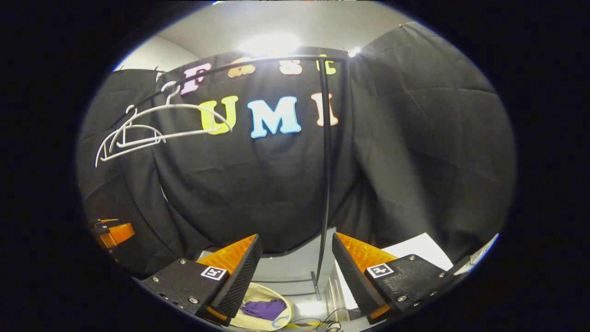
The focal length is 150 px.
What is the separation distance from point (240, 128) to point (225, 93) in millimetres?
383

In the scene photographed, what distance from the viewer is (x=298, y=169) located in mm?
1123

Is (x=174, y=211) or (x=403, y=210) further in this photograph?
(x=174, y=211)

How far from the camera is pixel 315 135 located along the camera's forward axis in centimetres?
108.6

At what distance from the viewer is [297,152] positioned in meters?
1.091

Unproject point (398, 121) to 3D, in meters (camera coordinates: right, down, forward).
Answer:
(0.572, -0.302, 0.637)

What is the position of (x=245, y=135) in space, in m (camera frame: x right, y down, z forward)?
(-0.363, -0.287, 1.013)

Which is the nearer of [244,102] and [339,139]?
[244,102]

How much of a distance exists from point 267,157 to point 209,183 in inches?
20.65

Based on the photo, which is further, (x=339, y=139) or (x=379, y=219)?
(x=339, y=139)

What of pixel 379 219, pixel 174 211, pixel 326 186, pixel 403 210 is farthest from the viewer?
pixel 174 211

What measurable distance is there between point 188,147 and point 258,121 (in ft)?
2.026

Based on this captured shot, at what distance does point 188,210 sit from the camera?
1.020 meters

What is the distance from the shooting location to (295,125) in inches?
40.95

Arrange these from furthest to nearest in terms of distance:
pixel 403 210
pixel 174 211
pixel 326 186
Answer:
pixel 174 211, pixel 403 210, pixel 326 186

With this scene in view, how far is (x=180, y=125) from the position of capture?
0.904 meters

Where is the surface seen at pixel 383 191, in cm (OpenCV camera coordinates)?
(52.6, 14.4, 76.2)

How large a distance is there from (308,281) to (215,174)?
119.0 cm

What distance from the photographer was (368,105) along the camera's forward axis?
2.838ft

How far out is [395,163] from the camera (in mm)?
690

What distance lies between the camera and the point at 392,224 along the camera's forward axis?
66.6 cm

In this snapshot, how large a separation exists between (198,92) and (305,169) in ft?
3.842

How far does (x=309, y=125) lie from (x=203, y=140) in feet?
2.728
